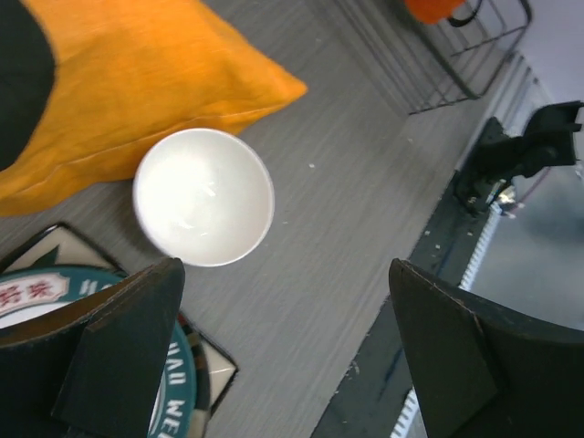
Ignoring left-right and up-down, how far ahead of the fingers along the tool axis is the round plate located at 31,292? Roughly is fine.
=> Approximately 0.04 m
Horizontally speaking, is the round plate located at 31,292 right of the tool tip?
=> No
